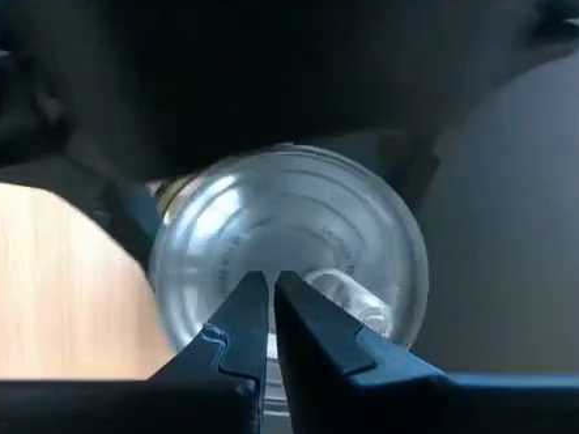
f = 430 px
The distance between the camera and pixel (422, 336) comes out to 29.3 centimeters.
The distance between the camera and pixel (269, 249) comes out to 14.5 centimeters.
The distance between the camera and pixel (475, 220) comes out to 30.0 centimeters.
The distance between the camera and pixel (38, 208) comes out to 21.7 centimeters.
The distance between the camera and pixel (55, 192) comes out to 11.0 centimeters.
The distance between the camera and pixel (306, 394) comes out to 7.6 centimeters.
